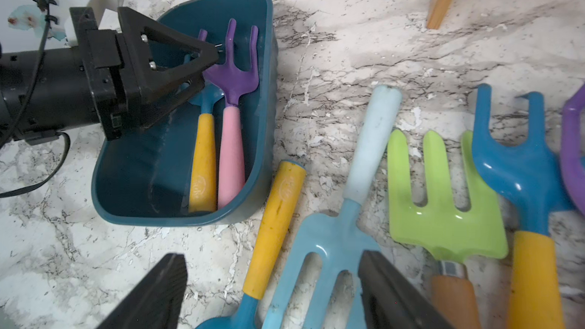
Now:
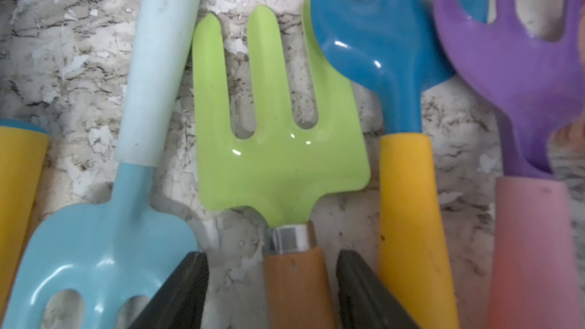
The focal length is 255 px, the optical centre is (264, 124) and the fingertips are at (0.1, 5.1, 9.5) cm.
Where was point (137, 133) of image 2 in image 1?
[358, 187]
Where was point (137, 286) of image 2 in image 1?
[347, 265]
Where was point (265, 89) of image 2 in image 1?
[434, 183]
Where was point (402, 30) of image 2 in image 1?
[537, 172]
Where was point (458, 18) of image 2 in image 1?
[580, 175]
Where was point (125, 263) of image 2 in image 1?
[343, 252]
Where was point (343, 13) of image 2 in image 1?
[495, 151]
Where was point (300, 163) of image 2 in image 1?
[456, 231]
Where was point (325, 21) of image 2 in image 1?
[481, 154]
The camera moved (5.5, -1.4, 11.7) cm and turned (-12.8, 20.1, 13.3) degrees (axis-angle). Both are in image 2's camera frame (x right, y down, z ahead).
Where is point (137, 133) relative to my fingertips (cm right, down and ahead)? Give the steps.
In image 1: (358, 187)
Lens distortion: small
With the camera's turn undone = (358, 187) rotated by (12.8, -20.1, -13.3) degrees = (268, 115)
Parallax in x = 268 - 137 = 131 px
Pixels from centre = 268 - 264 = 4 px
Depth = (focal length * move right - pixels from centre * move ahead) / parallax = (255 * 5.5 - 4 * 11.7) / 131 = (1402.5 - 46.8) / 131 = 1355.7 / 131 = 10.3 cm
Right of the camera = (x - centre x) * depth / focal length = (137 - 264) * 10.3 / 255 = -5.1 cm
Down from the camera = (y - centre y) * depth / focal length = (133 - 124) * 10.3 / 255 = 0.4 cm
Offset = (right, down, depth) - fingertips = (-5.1, 0.4, 10.3) - (0.1, 5.1, 9.5) = (-5.2, -4.7, 0.8) cm
Between the fingers? no
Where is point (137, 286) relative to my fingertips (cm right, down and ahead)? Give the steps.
In image 1: (347, 265)
Lens distortion: small
With the camera's turn undone = (347, 265) rotated by (12.8, -20.1, -13.3) degrees = (272, 182)
Parallax in x = 272 - 137 = 135 px
Pixels from centre = 272 - 264 = 8 px
Depth = (focal length * move right - pixels from centre * move ahead) / parallax = (255 * 5.5 - 8 * 11.7) / 135 = (1402.5 - 93.6) / 135 = 1308.9 / 135 = 9.7 cm
Right of the camera ≈ -4.9 cm
Down from the camera ≈ 5.8 cm
Offset = (right, down, depth) - fingertips = (-4.9, 5.8, 9.7) - (0.1, 5.1, 9.5) = (-5.0, 0.7, 0.2) cm
Between the fingers? maybe
